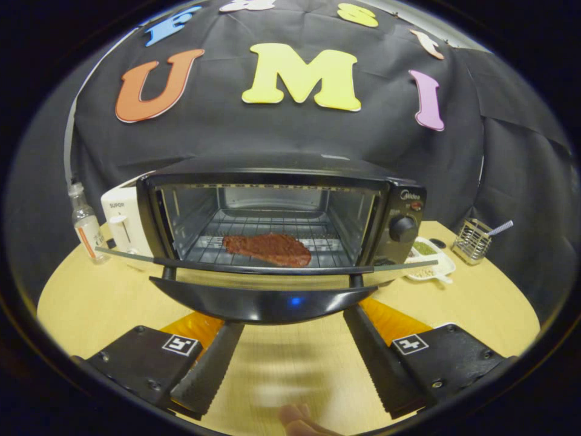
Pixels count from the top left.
The depth of the round knob at 402,229 is one hundred ninety-seven millimetres.
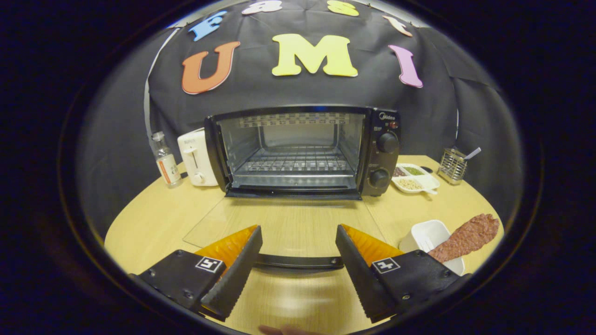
The depth of the spot at 373,81 is four hundred seventy-five millimetres.
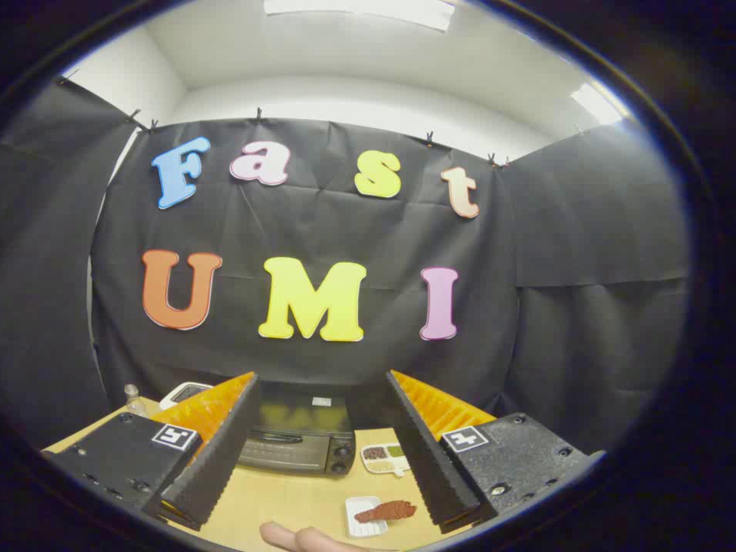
The depth of the dark toaster oven at 297,437 is three hundred eighty-one millimetres.
